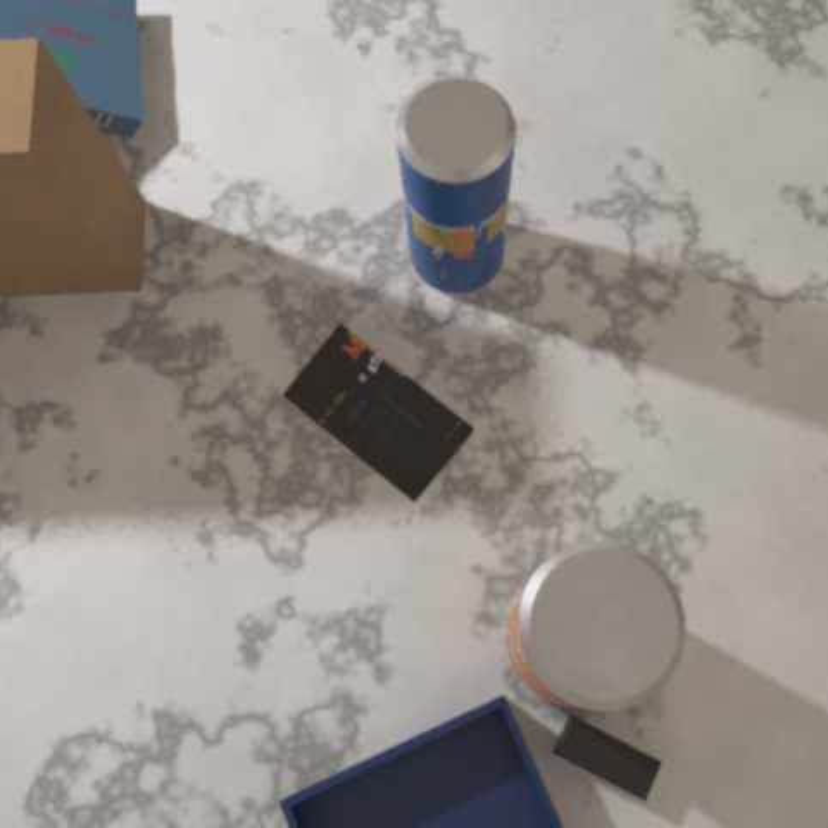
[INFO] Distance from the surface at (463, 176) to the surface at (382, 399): 14.8 cm
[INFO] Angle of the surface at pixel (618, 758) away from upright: 90 degrees
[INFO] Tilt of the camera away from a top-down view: 16 degrees
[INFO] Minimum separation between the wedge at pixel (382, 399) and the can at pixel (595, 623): 7.4 cm
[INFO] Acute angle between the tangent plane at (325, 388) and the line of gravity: 80 degrees
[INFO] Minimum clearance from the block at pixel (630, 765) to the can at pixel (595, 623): 0.4 cm
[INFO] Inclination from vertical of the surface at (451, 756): 90 degrees
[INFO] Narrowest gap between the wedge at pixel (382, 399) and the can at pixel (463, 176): 4.9 cm
